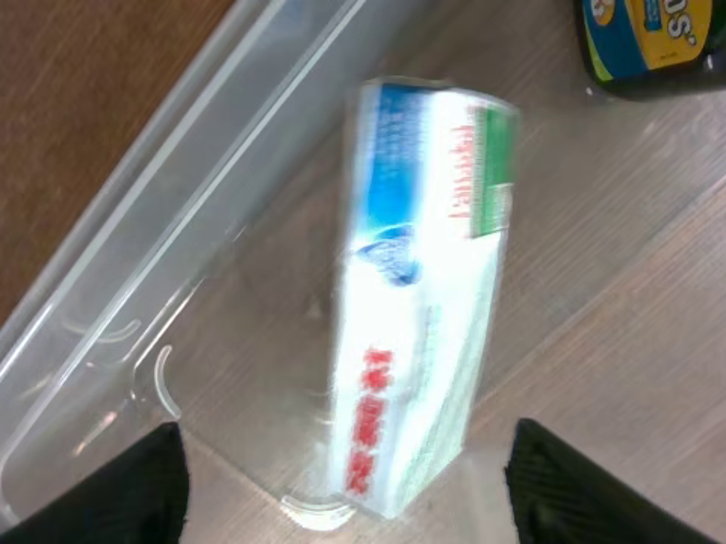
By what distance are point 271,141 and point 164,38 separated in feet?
0.17

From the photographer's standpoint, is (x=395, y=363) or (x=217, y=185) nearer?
(x=395, y=363)

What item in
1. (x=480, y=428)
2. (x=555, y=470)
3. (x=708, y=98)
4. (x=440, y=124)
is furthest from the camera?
(x=480, y=428)

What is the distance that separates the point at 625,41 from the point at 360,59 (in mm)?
79

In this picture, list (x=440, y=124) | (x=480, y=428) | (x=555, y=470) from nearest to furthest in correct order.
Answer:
(x=555, y=470) < (x=440, y=124) < (x=480, y=428)

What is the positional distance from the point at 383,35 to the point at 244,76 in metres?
0.05

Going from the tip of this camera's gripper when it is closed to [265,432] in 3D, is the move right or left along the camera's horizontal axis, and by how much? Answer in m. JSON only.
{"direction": "left", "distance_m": 0.037}

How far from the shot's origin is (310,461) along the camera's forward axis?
0.666 feet

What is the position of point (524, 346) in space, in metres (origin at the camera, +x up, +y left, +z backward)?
(-0.028, -0.061, -0.186)

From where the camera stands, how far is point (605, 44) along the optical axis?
0.467ft

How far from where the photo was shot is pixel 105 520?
0.210ft

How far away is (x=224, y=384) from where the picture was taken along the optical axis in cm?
19.7

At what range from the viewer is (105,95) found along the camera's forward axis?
17.4 cm

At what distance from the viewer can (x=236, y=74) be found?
17.0cm

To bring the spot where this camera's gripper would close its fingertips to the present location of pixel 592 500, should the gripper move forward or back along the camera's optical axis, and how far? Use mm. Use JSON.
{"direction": "back", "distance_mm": 30}

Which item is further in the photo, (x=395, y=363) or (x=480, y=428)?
(x=480, y=428)

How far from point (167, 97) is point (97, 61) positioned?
2.8cm

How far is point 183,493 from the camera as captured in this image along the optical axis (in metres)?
0.10

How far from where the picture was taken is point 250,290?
18.7 cm

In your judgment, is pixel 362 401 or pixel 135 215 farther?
pixel 135 215

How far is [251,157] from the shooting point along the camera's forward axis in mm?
176

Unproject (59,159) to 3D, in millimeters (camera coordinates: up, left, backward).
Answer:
(42, 114, -180)

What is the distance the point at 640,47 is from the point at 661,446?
0.15 meters

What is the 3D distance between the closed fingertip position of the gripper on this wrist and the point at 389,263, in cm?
4.9

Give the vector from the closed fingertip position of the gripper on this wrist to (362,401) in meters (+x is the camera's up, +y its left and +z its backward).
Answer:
(-0.002, -0.003, -0.043)

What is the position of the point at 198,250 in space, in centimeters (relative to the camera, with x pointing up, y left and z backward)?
(0.8, 6.2, -18.5)

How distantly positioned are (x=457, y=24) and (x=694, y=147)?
0.296 feet
